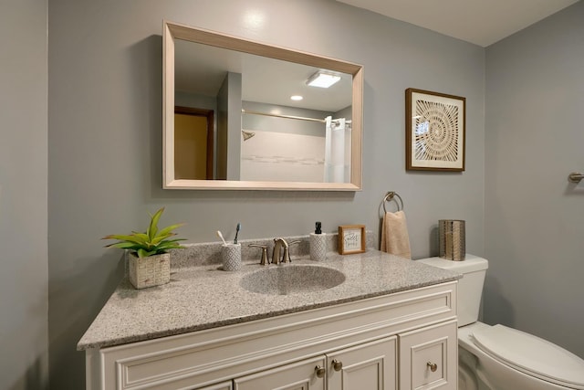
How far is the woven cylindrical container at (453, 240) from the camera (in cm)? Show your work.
Edges: (452, 219), (452, 260)
Actual size ≈ 24.5 cm
Size in pixels = 260 - 219 = 41 px
Focal length ≈ 260 px
Depth = focal length * actual size / size in pixels = 260 * 24.5 / 41 = 155.4 cm
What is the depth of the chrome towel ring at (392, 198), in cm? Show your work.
Edges: (382, 200), (403, 201)
Actual size ≈ 12.2 cm
Size in pixels = sqrt((403 - 382)^2 + (201 - 200)^2) = 21 px
Depth = focal length * actual size / size in pixels = 260 * 12.2 / 21 = 151.0 cm
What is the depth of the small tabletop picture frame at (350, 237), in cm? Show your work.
Edges: (352, 224), (352, 254)
Actual size ≈ 15.6 cm
Size in pixels = 254 - 224 = 30 px
Depth = focal length * actual size / size in pixels = 260 * 15.6 / 30 = 135.2 cm
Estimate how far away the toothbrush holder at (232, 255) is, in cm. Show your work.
Edges: (231, 243), (231, 271)
Actual size ≈ 11.7 cm
Size in pixels = 271 - 243 = 28 px
Depth = focal length * actual size / size in pixels = 260 * 11.7 / 28 = 108.6 cm
